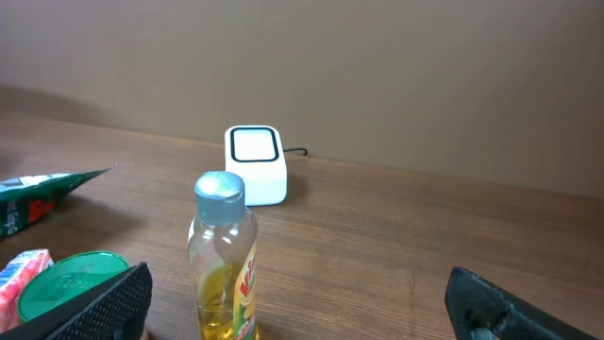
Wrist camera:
[request] Which direction should the gripper move sideways to give the green-lidded round jar a wide berth?
[reply] Right.
[request] Which way — right or left — should the gripper move to back off from the bottle?
[reply] Right.
[request] would the gripper's fingertips end up short of the green-lidded round jar after going 18 centimeters forward? Reply YES or NO.
[reply] NO.
